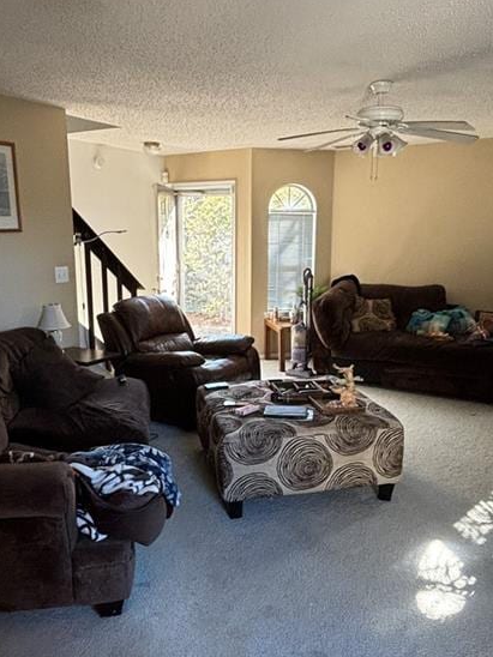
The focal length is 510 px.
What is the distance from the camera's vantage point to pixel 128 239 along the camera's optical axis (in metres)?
5.97

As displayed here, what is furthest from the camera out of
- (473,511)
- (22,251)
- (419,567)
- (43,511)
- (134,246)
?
(134,246)

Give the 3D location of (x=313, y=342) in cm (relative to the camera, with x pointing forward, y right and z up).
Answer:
(538, 71, -15)

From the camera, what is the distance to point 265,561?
2.35 metres

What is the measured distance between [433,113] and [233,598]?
3.74 metres

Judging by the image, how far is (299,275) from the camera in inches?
246

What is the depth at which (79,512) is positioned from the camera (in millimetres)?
1906

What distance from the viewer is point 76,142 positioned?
5.12 meters

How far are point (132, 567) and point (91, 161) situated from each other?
446cm

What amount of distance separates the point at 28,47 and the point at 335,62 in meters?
1.56

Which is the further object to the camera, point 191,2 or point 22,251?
point 22,251

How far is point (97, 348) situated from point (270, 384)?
1.81m

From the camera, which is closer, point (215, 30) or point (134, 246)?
point (215, 30)

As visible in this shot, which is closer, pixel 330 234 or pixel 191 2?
pixel 191 2

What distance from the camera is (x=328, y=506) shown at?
2.84 m

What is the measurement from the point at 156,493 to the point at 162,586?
51 cm

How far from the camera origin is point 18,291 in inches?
146

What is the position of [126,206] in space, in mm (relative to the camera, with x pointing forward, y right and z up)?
(5898, -1383, 1396)

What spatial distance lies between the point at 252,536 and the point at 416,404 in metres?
2.53

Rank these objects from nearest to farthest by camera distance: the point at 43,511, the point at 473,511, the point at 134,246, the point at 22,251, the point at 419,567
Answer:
the point at 43,511 → the point at 419,567 → the point at 473,511 → the point at 22,251 → the point at 134,246

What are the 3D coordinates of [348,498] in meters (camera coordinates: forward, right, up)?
(2.93, 0.60, -1.00)

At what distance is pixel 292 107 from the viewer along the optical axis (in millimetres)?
3761

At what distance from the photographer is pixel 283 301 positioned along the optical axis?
624 centimetres
